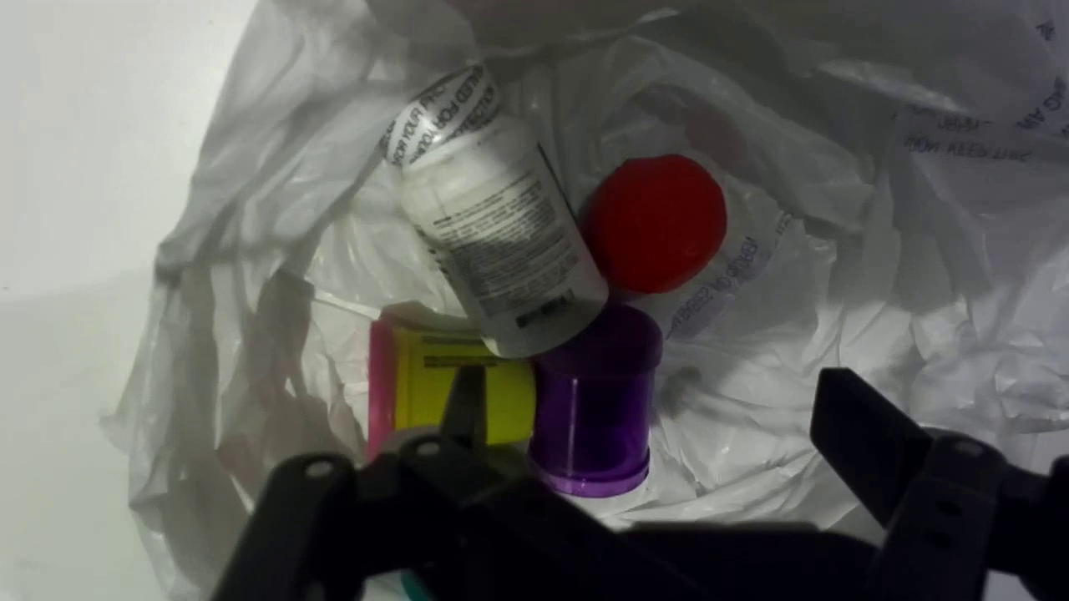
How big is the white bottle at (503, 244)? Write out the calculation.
True size ≈ 6.5 cm
Opposite edges: (451, 137), (553, 346)
Apparent size = sqrt((553 - 451)^2 + (346 - 137)^2) = 233 px
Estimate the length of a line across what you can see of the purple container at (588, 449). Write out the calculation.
True size ≈ 3.9 cm
Opposite edges: (536, 393), (650, 406)
Apparent size = sqrt((650 - 536)^2 + (406 - 393)^2) = 115 px
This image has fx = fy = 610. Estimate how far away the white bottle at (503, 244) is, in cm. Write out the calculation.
Depth = focal length * true size / apparent size = 610 * 6.5 / 233 = 17.0 cm
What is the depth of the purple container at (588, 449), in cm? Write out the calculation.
Depth = focal length * true size / apparent size = 610 * 3.9 / 115 = 20.7 cm
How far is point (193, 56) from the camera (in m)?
0.19
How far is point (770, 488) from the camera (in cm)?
25.9
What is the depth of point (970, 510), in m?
0.09
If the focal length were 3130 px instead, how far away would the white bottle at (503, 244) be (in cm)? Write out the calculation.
Depth = focal length * true size / apparent size = 3130 * 6.5 / 233 = 87.3 cm
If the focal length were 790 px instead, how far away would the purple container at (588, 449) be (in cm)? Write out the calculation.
Depth = focal length * true size / apparent size = 790 * 3.9 / 115 = 26.8 cm
